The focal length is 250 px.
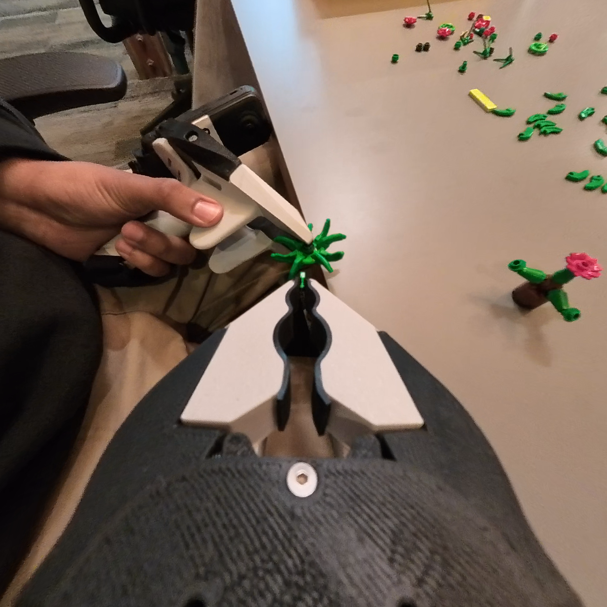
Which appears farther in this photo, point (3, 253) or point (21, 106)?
point (21, 106)

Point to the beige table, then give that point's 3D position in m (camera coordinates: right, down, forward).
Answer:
(394, 164), at (0.075, -0.114, 0.209)

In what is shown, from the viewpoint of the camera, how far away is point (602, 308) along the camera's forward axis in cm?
15.4

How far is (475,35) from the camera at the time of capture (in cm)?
29.6

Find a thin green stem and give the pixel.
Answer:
(302, 277)

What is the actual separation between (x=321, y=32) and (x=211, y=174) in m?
0.29

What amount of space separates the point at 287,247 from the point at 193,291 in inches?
5.25

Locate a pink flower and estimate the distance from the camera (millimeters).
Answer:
(583, 266), 123 millimeters

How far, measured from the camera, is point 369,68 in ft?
0.89

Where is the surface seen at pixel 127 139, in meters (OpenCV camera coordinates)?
(-0.880, -0.820, 1.271)

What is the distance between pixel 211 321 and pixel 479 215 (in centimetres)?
28.7

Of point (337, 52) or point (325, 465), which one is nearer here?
point (325, 465)

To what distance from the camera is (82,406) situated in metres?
0.17

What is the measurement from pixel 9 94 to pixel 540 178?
48.9cm

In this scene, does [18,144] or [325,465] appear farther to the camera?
[18,144]

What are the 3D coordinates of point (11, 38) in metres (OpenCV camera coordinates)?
(-2.020, -1.834, 1.764)

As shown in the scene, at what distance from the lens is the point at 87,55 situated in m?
0.29

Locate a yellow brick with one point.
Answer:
(482, 99)

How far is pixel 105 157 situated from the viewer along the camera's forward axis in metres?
1.22

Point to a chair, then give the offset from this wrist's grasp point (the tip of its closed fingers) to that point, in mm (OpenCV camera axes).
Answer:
(59, 78), offset (-254, -220, 113)

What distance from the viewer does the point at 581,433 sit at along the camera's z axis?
0.13 metres

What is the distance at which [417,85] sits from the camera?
0.838 ft
